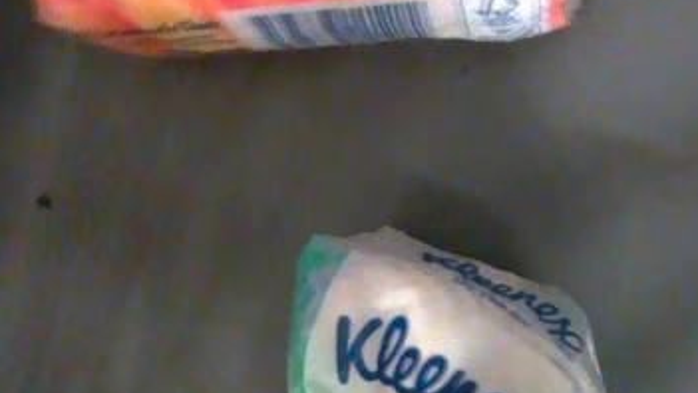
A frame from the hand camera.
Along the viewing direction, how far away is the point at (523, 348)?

Roughly 7.4 centimeters.

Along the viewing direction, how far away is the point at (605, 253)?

Roughly 9.4 centimeters.

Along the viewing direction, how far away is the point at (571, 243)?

Roughly 9.6 centimeters.

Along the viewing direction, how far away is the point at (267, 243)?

Roughly 11.4 centimeters.

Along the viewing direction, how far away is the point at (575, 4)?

Roughly 9.6 centimeters.

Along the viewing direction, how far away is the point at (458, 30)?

Roughly 9.3 centimeters.

